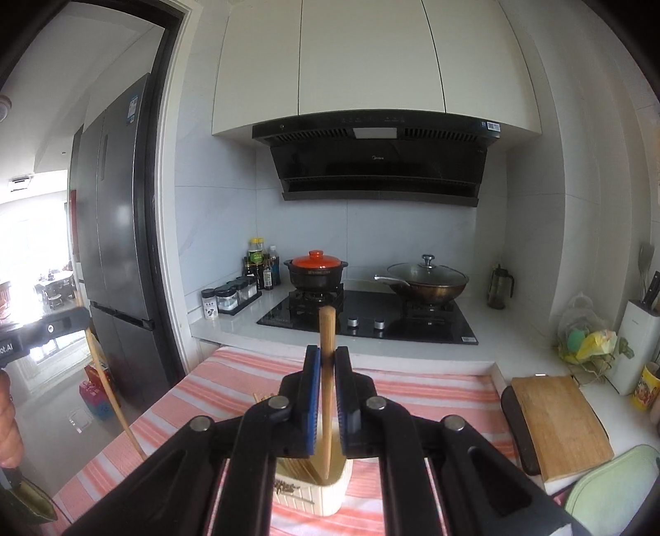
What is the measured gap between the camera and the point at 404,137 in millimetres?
805

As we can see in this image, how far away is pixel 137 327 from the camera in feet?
2.907

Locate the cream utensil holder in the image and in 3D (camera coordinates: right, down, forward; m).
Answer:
(314, 491), at (-0.016, 0.275, 0.255)

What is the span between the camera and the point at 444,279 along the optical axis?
0.793 m

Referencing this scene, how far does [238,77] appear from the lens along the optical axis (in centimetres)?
72.4

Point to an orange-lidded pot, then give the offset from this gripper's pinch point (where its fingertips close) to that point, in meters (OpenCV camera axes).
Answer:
(316, 270), offset (-0.037, -0.089, 0.787)

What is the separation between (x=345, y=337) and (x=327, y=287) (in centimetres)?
24.4

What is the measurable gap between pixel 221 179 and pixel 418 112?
2.661 feet

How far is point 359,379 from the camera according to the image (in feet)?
0.316

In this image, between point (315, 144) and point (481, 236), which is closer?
point (315, 144)

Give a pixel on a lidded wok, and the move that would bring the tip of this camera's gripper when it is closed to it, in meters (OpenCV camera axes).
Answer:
[427,280], offset (0.332, -0.050, 0.656)

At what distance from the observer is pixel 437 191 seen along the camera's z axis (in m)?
0.948

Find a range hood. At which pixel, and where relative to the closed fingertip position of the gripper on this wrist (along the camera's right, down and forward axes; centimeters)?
(375, 161), offset (19.8, -53.0, 78.2)

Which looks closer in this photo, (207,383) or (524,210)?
(207,383)

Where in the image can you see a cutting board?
[557,417]

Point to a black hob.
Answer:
[371,318]

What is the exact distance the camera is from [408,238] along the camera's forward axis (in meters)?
1.124

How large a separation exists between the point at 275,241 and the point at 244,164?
1.435 ft

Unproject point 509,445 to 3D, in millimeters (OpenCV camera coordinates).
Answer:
(400, 349, 357)

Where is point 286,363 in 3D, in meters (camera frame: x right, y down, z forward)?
(-0.118, 0.235, 0.726)

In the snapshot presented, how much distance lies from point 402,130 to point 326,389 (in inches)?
34.93

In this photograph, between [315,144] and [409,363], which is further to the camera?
[315,144]

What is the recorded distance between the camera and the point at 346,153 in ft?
2.994
